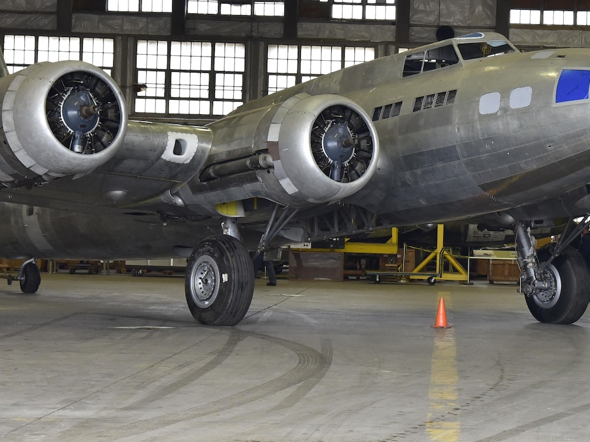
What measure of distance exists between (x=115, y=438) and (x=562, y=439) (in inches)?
126

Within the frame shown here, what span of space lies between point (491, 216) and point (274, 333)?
426 cm

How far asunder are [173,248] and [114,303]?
3.90m

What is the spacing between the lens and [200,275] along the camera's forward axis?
52.7ft

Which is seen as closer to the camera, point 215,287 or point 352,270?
point 215,287

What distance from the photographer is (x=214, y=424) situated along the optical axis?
818 centimetres

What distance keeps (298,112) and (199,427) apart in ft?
22.3

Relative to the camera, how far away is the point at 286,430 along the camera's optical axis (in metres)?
7.91

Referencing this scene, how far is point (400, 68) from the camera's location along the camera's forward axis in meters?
15.7

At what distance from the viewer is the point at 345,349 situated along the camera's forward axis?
13418 millimetres

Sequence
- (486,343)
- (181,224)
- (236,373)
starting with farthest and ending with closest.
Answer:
(181,224), (486,343), (236,373)

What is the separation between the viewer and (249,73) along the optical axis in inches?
1875

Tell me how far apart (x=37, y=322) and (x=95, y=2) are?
111 feet

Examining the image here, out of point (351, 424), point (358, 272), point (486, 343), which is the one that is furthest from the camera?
point (358, 272)

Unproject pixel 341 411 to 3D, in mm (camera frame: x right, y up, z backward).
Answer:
(396, -1583, -8748)

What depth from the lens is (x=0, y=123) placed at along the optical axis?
13.4 meters

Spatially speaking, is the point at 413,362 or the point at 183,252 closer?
the point at 413,362

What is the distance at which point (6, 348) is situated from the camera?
13.4m

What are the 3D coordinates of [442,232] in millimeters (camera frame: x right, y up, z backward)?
(4612, -372, -32197)

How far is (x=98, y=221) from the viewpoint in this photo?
18897 mm

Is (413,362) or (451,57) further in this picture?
(451,57)

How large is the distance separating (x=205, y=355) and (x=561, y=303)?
22.9 ft

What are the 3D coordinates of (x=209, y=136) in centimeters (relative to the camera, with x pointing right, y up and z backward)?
(-126, 127, -1572)
